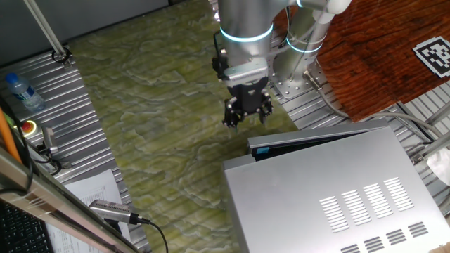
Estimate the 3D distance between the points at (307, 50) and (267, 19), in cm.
54.5
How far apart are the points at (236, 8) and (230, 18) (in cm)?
2.6
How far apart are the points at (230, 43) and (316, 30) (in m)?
0.489
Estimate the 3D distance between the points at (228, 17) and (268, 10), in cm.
6.9
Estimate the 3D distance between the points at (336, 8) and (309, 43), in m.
0.489
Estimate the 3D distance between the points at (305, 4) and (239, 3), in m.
0.141
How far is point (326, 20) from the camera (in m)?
0.964
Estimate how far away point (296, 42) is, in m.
1.064
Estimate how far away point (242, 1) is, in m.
0.530
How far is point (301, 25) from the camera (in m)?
1.001
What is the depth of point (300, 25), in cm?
100.3
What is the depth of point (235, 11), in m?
0.547
